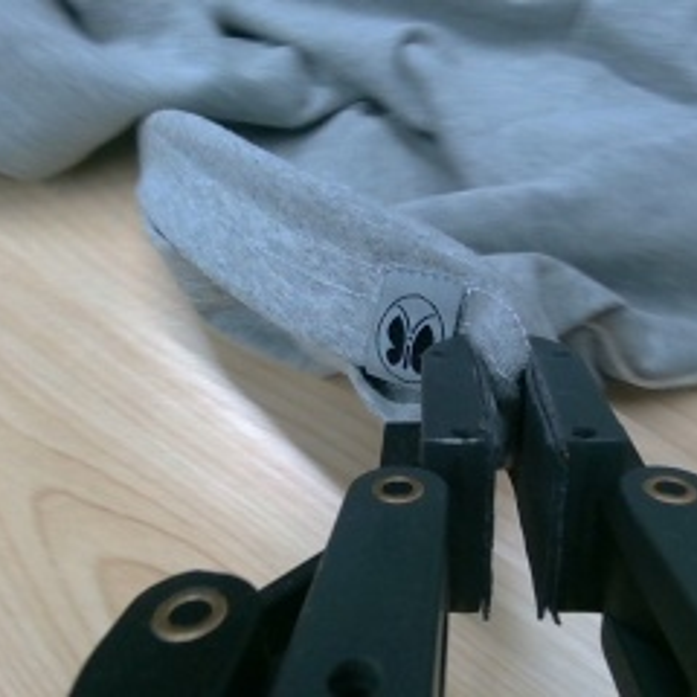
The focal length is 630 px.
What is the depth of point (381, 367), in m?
0.127
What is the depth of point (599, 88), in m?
0.235
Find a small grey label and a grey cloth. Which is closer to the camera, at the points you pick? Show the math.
Small grey label: pixel (422, 294), depth ≈ 12.2 cm
Grey cloth: pixel (634, 169), depth ≈ 18.1 cm
Compare the depths: 12.2 < 18.1
Closer: small grey label
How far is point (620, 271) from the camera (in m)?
0.180
